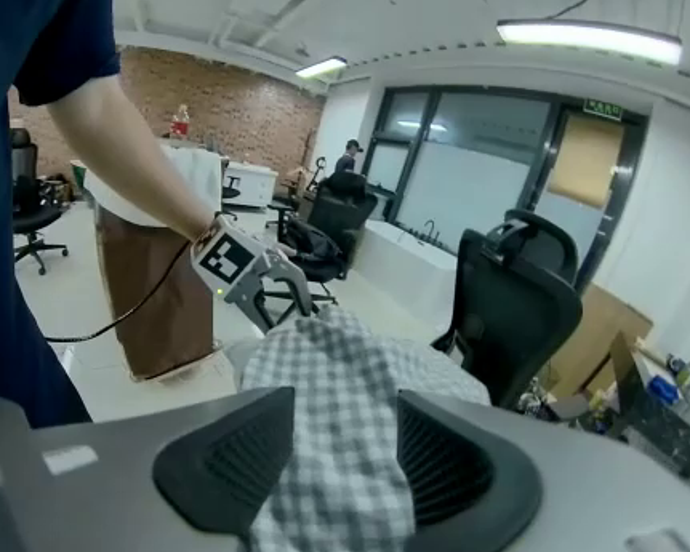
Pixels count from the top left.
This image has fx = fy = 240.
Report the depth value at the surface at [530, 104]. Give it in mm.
~1879 mm
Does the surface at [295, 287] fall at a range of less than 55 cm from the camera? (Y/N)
Y
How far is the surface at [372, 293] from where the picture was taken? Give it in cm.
~255.9 cm
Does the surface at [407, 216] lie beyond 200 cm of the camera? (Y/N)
Y
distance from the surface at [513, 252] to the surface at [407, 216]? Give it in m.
~2.903 m
